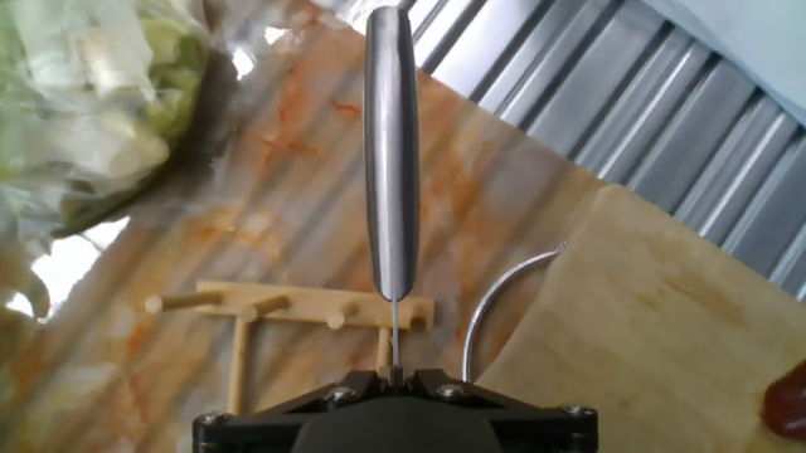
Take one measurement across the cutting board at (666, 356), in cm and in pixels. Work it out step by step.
True span ≈ 16.0 cm
Opposite edges: (543, 280), (758, 413)
Apparent span = √((758 − 543)² + (413 − 280)²) = 253 px
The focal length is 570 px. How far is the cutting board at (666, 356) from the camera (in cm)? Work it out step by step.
Depth = focal length × true span / apparent span = 570 × 16.0 / 253 = 36.0 cm
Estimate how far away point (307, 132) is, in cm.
39.5
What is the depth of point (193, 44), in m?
0.354
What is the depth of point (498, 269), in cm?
38.8
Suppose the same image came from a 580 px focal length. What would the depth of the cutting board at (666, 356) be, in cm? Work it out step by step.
Depth = focal length × true span / apparent span = 580 × 16.0 / 253 = 36.7 cm
